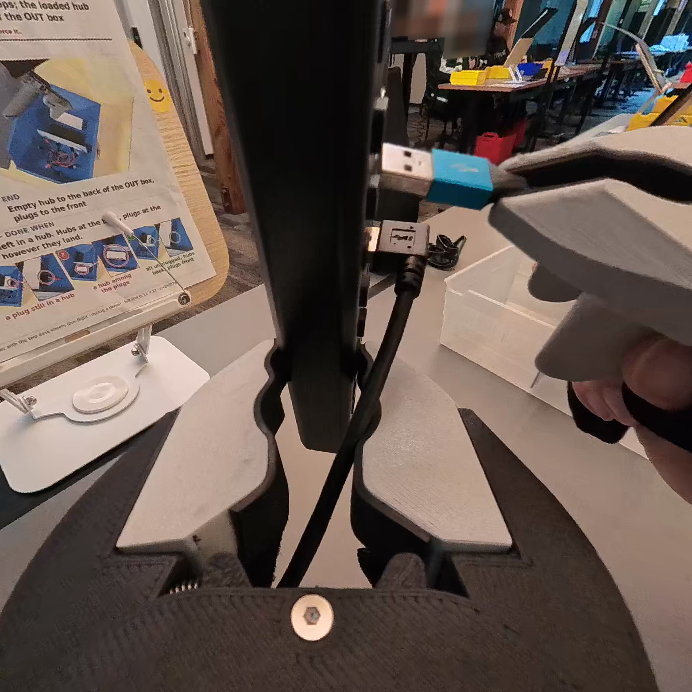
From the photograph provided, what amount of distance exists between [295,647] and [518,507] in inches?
1.89

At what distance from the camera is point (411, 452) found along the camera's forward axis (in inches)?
3.17

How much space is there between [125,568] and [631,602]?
377mm

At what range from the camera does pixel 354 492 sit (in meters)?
0.073

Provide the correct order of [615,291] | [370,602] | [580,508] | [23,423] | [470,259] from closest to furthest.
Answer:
[370,602] → [615,291] → [580,508] → [23,423] → [470,259]

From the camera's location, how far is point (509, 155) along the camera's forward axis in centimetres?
434.1

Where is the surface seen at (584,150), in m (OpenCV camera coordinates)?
(0.055, -0.045, 0.091)

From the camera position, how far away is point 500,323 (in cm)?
43.9

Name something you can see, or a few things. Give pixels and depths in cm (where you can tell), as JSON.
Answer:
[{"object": "angled plug", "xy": [402, 239], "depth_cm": 10.9}, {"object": "tall black USB hub", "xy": [298, 175], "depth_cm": 6.3}, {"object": "stand", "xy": [173, 395], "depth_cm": 42.6}, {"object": "clear plastic bin", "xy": [496, 312]}, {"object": "grey table", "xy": [565, 473], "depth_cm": 36.9}, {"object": "black cable", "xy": [376, 381]}]

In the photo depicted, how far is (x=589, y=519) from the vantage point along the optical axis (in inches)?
13.04

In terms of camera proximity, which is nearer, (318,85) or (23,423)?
(318,85)

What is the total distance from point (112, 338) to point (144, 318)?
3.1 centimetres

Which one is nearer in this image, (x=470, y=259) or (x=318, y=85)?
(x=318, y=85)

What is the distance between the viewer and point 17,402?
13.93 inches

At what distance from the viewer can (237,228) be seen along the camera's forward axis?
109.39 inches

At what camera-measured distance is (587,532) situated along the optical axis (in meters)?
0.321

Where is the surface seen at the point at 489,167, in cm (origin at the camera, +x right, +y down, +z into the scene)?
(3.4, -4.3, 9.2)

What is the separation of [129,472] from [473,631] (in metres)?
0.069
